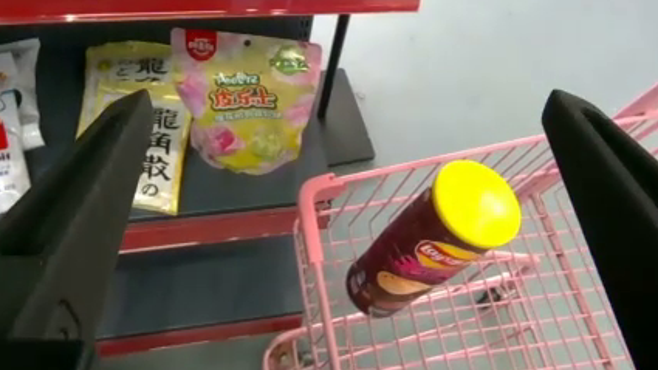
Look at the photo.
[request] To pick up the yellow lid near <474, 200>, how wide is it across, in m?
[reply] About 0.067 m
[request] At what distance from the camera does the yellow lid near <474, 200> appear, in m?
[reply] About 0.370 m
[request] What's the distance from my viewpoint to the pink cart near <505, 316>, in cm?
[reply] About 111.9 cm
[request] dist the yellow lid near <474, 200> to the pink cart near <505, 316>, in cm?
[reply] About 88.9 cm
